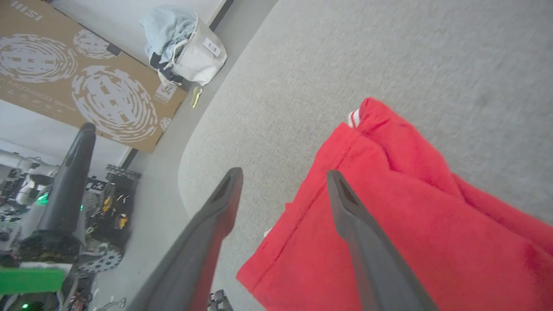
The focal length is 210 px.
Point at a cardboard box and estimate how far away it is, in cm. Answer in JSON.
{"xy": [71, 79], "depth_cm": 110.3}
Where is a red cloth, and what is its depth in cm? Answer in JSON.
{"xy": [475, 246], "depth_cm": 10.8}
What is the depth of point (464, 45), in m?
0.15
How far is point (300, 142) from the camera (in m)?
0.22
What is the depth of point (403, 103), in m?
0.16
